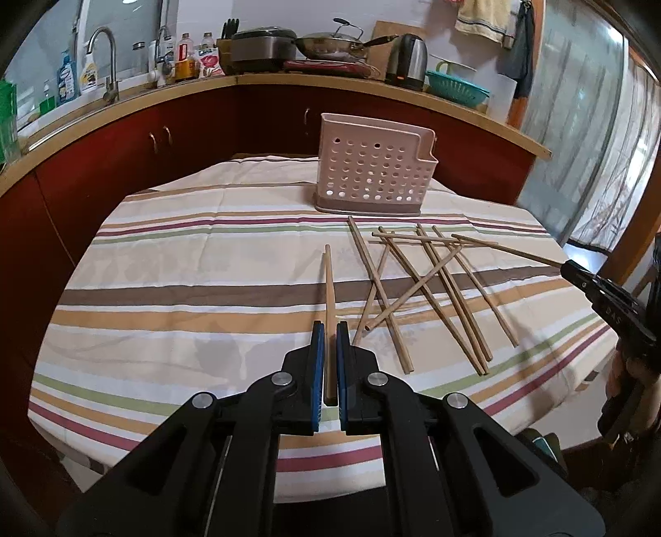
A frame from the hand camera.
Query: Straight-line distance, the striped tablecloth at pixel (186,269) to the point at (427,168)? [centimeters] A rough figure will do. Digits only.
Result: 37
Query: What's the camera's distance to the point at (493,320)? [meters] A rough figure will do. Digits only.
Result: 0.27
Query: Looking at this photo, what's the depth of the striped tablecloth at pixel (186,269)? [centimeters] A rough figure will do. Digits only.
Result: 28
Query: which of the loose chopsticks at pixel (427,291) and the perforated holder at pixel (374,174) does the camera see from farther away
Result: perforated holder
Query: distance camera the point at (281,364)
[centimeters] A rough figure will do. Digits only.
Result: 22
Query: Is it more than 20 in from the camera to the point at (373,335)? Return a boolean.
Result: false
